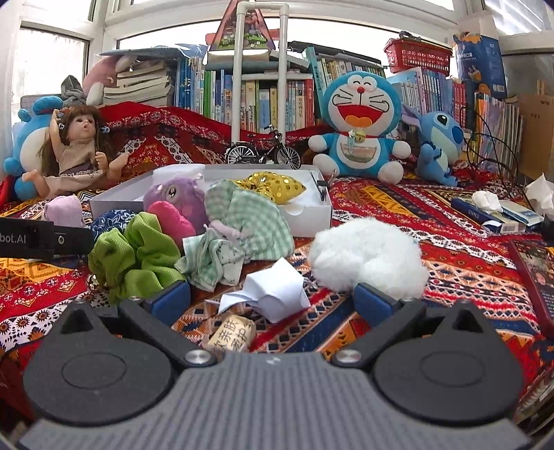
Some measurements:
[request] Estimate depth: the spot at pixel (155, 159). (in m)
[reply] Estimated at 0.562 m.
[request] Tell me: the spot at pixel (93, 129) or the spot at pixel (419, 101), which is nearer the camera?
[reply] The nearer one is the spot at pixel (93, 129).
[request] I'd like the distance from the camera to the spot at pixel (171, 340). (in m)
[reply] Roughly 0.061 m.
